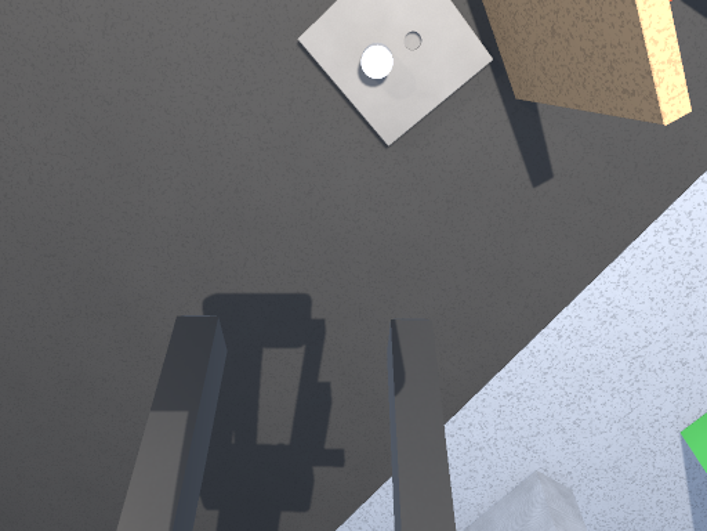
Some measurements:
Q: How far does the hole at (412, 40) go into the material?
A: approximately 0.3 cm
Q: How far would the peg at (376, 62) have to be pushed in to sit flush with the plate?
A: approximately 1.5 cm
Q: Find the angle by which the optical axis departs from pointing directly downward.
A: approximately 28°
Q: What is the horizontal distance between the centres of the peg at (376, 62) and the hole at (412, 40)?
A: approximately 2.4 cm
